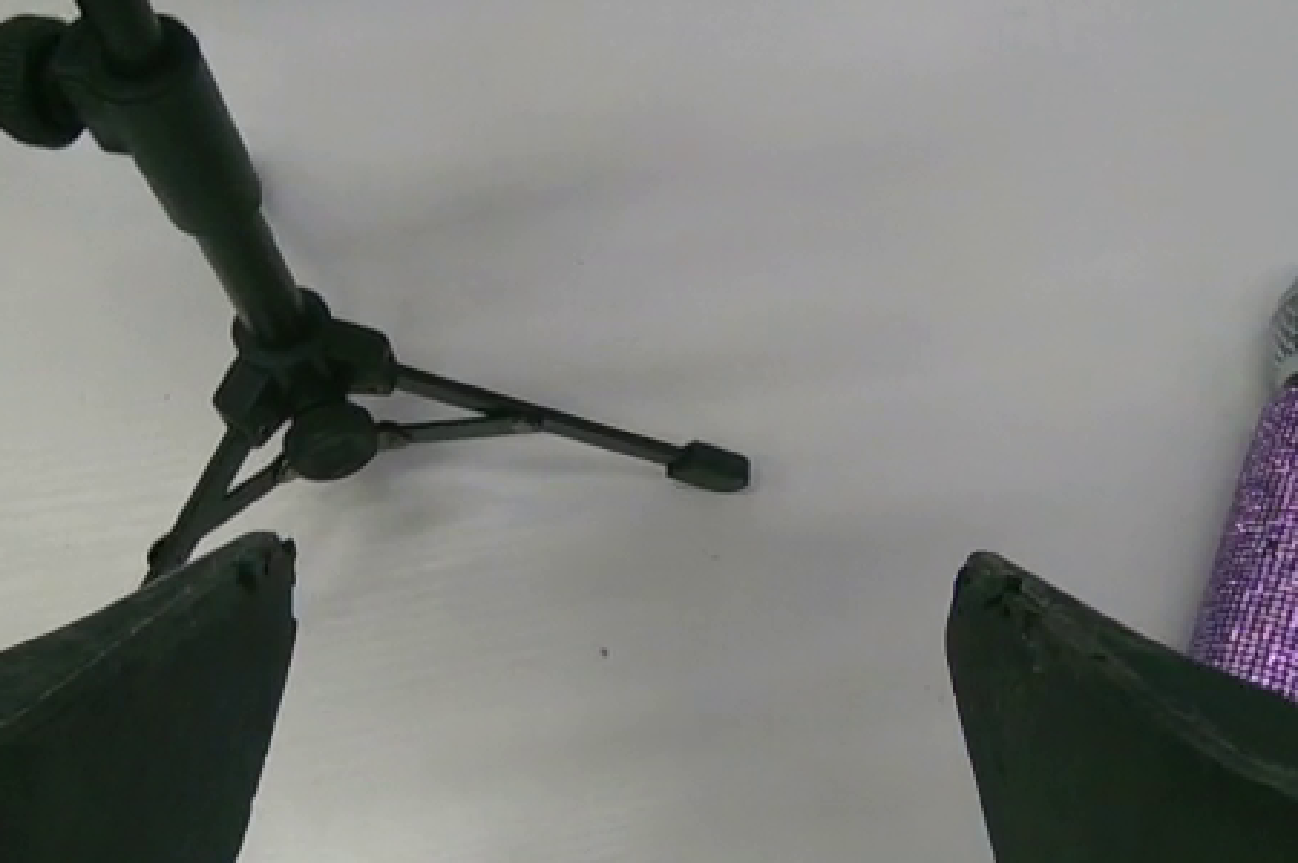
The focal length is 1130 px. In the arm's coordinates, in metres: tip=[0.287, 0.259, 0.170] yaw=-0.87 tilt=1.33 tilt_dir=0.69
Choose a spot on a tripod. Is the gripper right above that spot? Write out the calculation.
Tripod: at (122, 76)
Going straight down, the gripper lands at: (598, 772)
Gap right in the picture ≈ -0.080 m
Gap up in the picture ≈ 0.079 m
Picture right, in the arm's axes = (cos(yaw), sin(yaw)) = (cos(-0.87), sin(-0.87)) = (0.645, -0.764)
Picture up, in the arm's axes = (-sin(yaw), cos(yaw)) = (0.764, 0.645)
Move = gap right × picture right + gap up × picture up = -0.080 × (0.645, -0.764) + 0.079 × (0.764, 0.645) = (0.009, 0.112) m
Goal = tip + move = (0.287, 0.259) + (0.009, 0.112) = (0.296, 0.371) m
Length of the move = √(0.009² + 0.112²) = 0.112 m
Lined up (within 0.02 m)? 0.112 ≥ 0.02, so no
